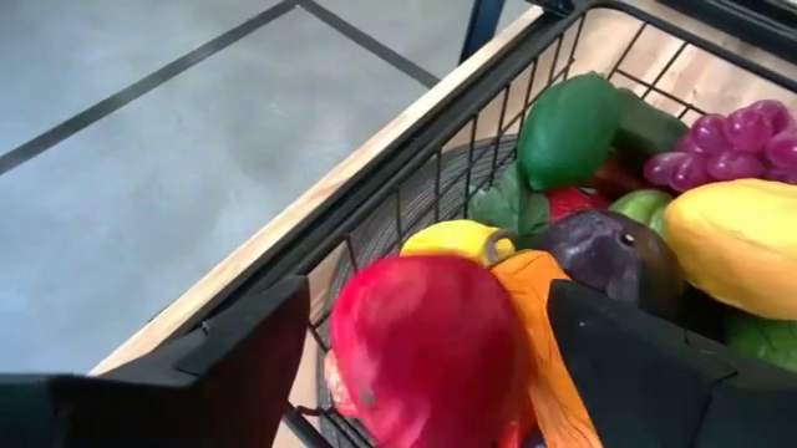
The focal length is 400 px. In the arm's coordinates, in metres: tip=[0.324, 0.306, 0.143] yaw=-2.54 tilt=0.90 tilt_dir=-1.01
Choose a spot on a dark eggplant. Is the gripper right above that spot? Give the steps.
Dark eggplant: at (610, 250)
Spot straight below the gripper: (435, 306)
Offset right in the picture ~ 0.081 m
Offset up in the picture ~ 0.040 m
Picture right, in the arm's axes = (cos(yaw), sin(yaw)) = (cos(-2.54), sin(-2.54)) = (-0.824, -0.566)
Picture up, in the arm's axes = (-sin(yaw), cos(yaw)) = (0.566, -0.824)
Move = offset right * picture right + offset up * picture up = 0.081 * (-0.824, -0.566) + 0.040 * (0.566, -0.824) = (-0.044, -0.079) m
Goal = tip + move = (0.324, 0.306) + (-0.044, -0.079) = (0.280, 0.227) m
Distance to move = sqrt((-0.044)**2 + (-0.079)**2) = 0.090 m
Lined up (within 0.02 m)? 0.090 >= 0.02, so no
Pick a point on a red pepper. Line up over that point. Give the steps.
Red pepper: at (430, 352)
Spot straight below the gripper: (435, 306)
Offset right in the picture ~ -0.001 m
Offset up in the picture ~ -0.012 m
Picture right, in the arm's axes = (cos(yaw), sin(yaw)) = (cos(-2.54), sin(-2.54)) = (-0.824, -0.566)
Picture up, in the arm's axes = (-sin(yaw), cos(yaw)) = (0.566, -0.824)
Move = offset right * picture right + offset up * picture up = -0.001 * (-0.824, -0.566) + (-0.012) * (0.566, -0.824) = (-0.006, 0.010) m
Goal = tip + move = (0.324, 0.306) + (-0.006, 0.010) = (0.318, 0.316) m
Distance to move = sqrt((-0.006)**2 + 0.010**2) = 0.012 m
Lined up before moving (within 0.02 m)? 0.012 < 0.02, so yes
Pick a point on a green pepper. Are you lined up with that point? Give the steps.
Green pepper: at (572, 125)
Spot straight below the gripper: (435, 306)
Offset right in the picture ~ 0.086 m
Offset up in the picture ~ 0.122 m
Picture right, in the arm's axes = (cos(yaw), sin(yaw)) = (cos(-2.54), sin(-2.54)) = (-0.824, -0.566)
Picture up, in the arm's axes = (-sin(yaw), cos(yaw)) = (0.566, -0.824)
Move = offset right * picture right + offset up * picture up = 0.086 * (-0.824, -0.566) + 0.122 * (0.566, -0.824) = (-0.002, -0.149) m
Goal = tip + move = (0.324, 0.306) + (-0.002, -0.149) = (0.322, 0.157) m
Distance to move = sqrt((-0.002)**2 + (-0.149)**2) = 0.149 m
Lined up (within 0.02 m)? 0.149 >= 0.02, so no
